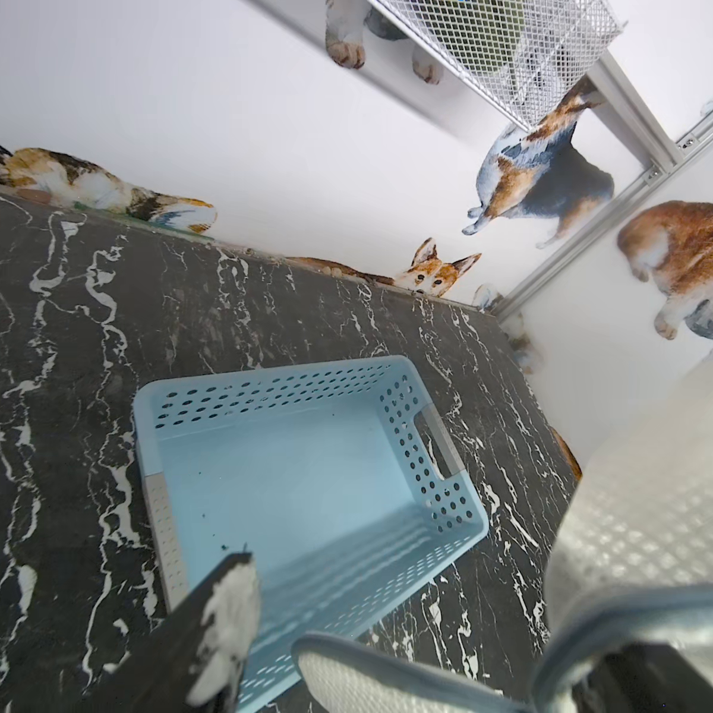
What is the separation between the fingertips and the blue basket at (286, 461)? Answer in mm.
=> 345 millimetres
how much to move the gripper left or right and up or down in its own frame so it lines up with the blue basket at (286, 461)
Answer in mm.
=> 124 millimetres left, 196 millimetres down
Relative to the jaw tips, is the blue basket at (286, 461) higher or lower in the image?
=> higher
